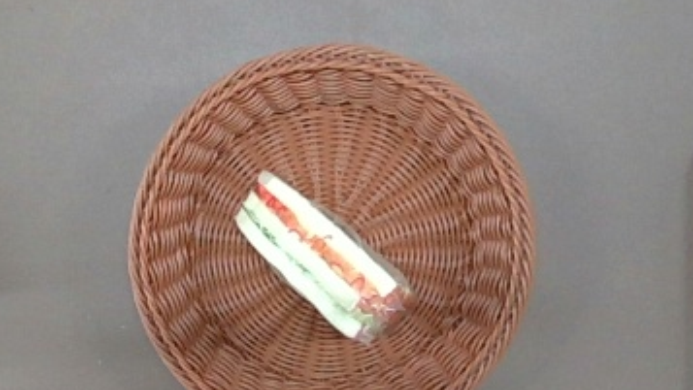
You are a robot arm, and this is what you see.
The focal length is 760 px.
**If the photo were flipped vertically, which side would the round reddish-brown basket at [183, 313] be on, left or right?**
left

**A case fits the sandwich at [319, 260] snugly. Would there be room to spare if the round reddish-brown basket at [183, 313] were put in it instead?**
no

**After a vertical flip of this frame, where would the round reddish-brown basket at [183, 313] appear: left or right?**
left

